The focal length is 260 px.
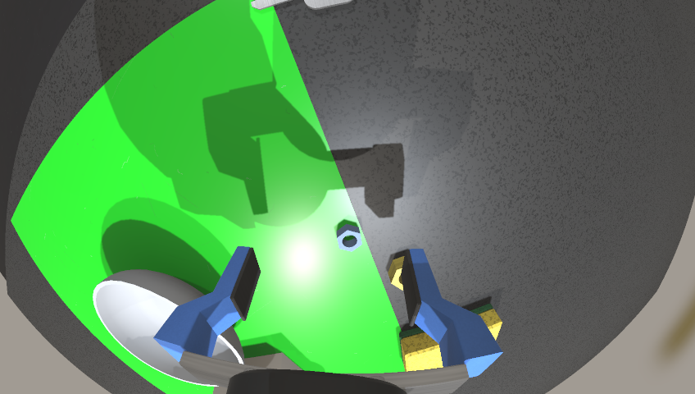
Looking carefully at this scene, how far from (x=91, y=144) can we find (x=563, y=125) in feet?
1.017

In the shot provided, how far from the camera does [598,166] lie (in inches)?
5.72

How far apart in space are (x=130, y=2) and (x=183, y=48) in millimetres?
53

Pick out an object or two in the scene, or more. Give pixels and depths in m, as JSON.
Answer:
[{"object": "bowl", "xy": [148, 314], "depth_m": 0.158}, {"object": "nut", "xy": [348, 243], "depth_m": 0.146}]

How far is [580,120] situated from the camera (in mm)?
127

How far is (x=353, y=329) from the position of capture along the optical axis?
186mm

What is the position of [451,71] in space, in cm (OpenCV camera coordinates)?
(5.2, -6.3, 11.3)

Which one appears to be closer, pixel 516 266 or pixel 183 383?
pixel 516 266

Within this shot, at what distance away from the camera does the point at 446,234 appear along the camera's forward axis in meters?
0.154

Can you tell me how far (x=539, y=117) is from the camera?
12.6 centimetres

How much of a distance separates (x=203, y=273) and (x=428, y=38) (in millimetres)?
192

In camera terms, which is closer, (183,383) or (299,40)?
(299,40)

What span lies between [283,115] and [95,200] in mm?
152

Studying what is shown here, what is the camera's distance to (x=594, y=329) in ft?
1.046

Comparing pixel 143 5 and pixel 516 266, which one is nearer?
pixel 143 5

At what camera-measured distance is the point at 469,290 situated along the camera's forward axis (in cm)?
18.1

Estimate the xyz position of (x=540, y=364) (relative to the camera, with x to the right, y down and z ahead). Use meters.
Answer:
(0.361, 0.314, 0.319)

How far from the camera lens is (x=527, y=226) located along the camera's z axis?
0.526 ft
